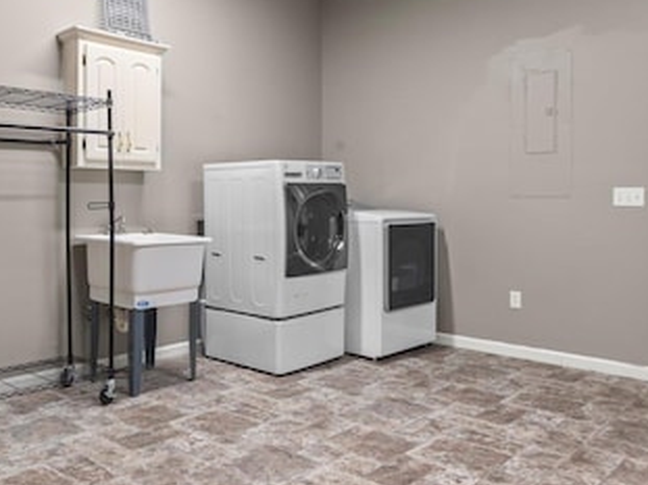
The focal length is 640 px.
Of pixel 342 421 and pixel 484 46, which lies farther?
pixel 484 46

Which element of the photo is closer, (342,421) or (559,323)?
(342,421)

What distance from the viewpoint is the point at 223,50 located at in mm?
4693

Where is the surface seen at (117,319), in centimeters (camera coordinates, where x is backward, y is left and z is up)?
(-371, 124, -46)

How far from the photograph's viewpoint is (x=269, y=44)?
512 centimetres

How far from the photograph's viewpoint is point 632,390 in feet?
13.5

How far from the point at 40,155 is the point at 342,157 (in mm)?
2761

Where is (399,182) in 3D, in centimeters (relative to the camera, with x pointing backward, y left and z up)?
(-530, -56, 49)

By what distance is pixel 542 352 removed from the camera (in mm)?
4703

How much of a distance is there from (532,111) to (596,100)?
15.3 inches

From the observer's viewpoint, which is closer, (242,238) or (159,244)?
(159,244)

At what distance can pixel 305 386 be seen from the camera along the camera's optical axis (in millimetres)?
3874

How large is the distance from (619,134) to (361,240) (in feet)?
5.60

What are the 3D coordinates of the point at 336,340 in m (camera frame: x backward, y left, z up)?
(-4.45, -0.05, -0.65)

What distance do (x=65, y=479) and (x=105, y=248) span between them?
1425 mm

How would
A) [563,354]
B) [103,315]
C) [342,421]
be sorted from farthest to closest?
[563,354]
[103,315]
[342,421]

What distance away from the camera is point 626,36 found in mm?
4343

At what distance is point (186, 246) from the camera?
359 cm

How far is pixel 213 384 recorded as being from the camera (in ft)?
12.5

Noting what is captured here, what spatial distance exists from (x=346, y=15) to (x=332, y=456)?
3892 millimetres

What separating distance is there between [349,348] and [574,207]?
175cm

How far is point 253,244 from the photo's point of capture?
4.08 metres

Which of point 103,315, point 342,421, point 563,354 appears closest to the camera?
point 342,421
